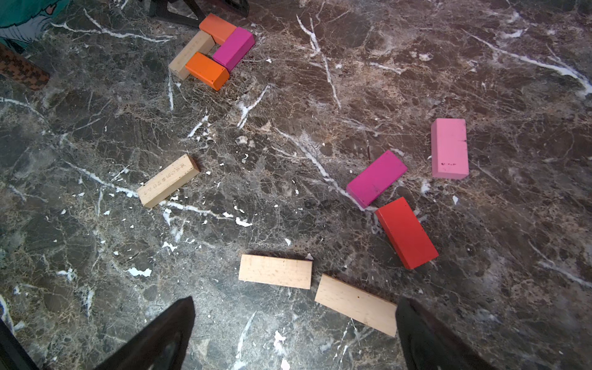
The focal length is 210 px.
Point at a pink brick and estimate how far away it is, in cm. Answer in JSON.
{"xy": [449, 147], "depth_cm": 21.9}
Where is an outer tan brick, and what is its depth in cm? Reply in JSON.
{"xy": [275, 272], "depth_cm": 21.2}
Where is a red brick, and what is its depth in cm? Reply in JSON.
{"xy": [406, 232], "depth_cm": 20.4}
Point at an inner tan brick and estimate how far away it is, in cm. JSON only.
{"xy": [355, 304], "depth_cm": 19.4}
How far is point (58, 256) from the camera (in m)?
0.27
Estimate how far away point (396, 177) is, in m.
0.22
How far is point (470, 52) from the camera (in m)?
0.26
